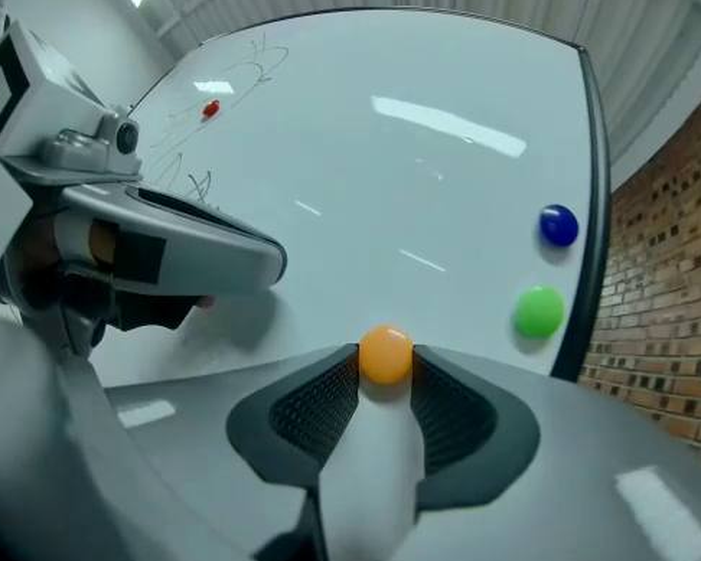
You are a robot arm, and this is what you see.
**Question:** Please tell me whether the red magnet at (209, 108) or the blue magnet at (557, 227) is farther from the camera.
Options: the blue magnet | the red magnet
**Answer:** the red magnet

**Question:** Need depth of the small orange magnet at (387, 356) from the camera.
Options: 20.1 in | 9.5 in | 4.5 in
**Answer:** 4.5 in

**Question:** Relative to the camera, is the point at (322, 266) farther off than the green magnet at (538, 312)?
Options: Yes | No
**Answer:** Yes

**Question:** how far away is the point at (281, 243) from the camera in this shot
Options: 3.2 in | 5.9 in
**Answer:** 5.9 in

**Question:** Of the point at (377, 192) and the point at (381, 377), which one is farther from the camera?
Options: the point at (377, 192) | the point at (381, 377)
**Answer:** the point at (377, 192)

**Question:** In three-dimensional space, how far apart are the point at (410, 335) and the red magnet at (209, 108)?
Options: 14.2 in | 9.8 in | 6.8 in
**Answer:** 14.2 in

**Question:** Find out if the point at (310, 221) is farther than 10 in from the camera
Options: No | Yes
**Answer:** No

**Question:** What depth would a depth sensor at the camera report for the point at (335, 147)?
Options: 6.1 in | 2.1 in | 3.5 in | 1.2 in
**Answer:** 6.1 in

